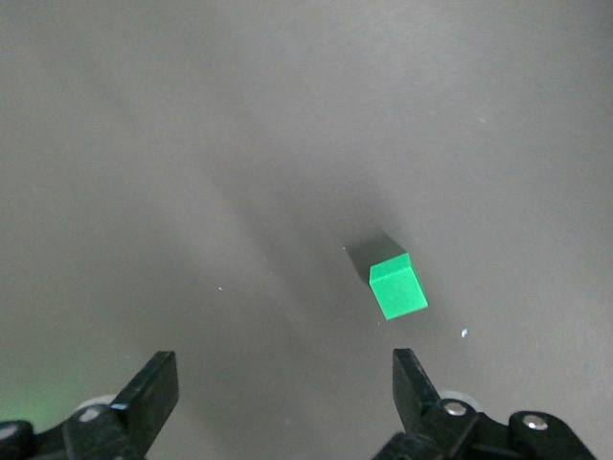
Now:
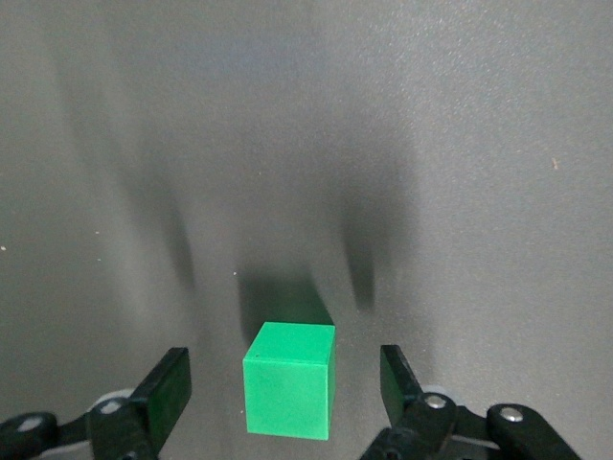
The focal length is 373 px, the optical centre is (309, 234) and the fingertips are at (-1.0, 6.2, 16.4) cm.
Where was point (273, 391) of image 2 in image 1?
[389, 290]
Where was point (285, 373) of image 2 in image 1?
[392, 280]
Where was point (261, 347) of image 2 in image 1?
[374, 273]
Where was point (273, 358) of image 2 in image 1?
[383, 274]
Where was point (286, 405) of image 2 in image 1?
[400, 296]
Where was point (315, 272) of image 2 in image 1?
[384, 229]
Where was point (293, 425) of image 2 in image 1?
[406, 303]
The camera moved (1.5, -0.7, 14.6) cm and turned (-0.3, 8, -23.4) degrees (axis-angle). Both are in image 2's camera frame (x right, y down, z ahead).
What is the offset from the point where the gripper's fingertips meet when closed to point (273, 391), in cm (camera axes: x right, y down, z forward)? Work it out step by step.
In image 1: (389, 290)
Lens distortion: small
Corrected for the turn = (389, 290) rotated by (0.3, -8, 23.4) degrees = (309, 304)
Disparity in y = 304 - 391 = -87 px
Pixels from centre = 304 - 234 = 70 px
Depth = (focal length × move down - pixels from centre × move ahead) / disparity = (373 × (-0.7) - 70 × 14.6) / (-87) = (-261.1 - 1022) / (-87) = -1283.1 / (-87) = 14.7 cm
Right of the camera = (x - centre x) × depth / focal length = (273 - 309) × 14.7 / 373 = -1.4 cm
Down from the camera = (y - centre y) × depth / focal length = (391 - 234) × 14.7 / 373 = 6.2 cm
From the fingertips = (right, down, depth) - fingertips = (-1.4, 6.2, 14.7) - (-1.0, 6.2, 16.4) = (-0.4, 0.0, -1.7) cm
Between the fingers? yes
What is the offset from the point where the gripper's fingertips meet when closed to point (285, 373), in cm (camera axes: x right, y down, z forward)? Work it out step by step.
In image 1: (392, 280)
Lens distortion: small
Corrected for the turn = (392, 280) rotated by (0.3, -8, 23.4) degrees = (316, 296)
Disparity in y = 296 - 373 = -77 px
Pixels from centre = 296 - 234 = 62 px
Depth = (focal length × move down - pixels from centre × move ahead) / disparity = (373 × (-0.7) - 62 × 14.6) / (-77) = (-261.1 - 905.2) / (-77) = -1166.3 / (-77) = 15.1 cm
Right of the camera = (x - centre x) × depth / focal length = (285 - 309) × 15.1 / 373 = -1.0 cm
Down from the camera = (y - centre y) × depth / focal length = (373 - 234) × 15.1 / 373 = 5.6 cm
From the fingertips = (right, down, depth) - fingertips = (-1.0, 5.6, 15.1) - (-1.0, 6.2, 16.4) = (0.0, -0.6, -1.3) cm
Between the fingers? yes
